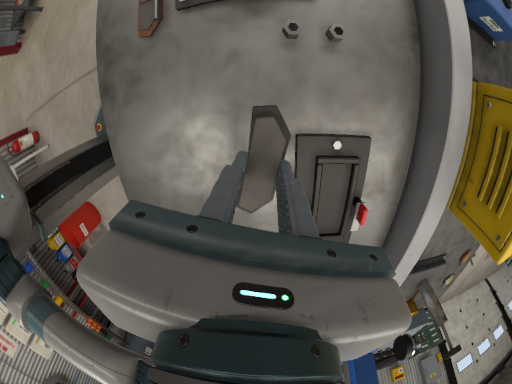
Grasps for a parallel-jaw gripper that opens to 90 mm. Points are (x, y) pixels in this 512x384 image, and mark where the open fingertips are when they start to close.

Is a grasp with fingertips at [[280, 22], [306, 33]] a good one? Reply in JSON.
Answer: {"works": true}

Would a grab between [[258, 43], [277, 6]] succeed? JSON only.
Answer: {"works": false, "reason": "misses"}

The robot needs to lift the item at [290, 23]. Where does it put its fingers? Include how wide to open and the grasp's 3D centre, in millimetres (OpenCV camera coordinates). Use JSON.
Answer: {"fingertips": [[275, 25], [307, 37]], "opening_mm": 45, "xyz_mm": [47, -213, 190]}

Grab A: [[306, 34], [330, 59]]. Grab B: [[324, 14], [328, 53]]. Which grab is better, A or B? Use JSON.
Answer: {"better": "B", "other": "misses"}

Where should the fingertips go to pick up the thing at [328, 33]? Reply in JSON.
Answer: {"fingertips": [[322, 22], [346, 46]]}

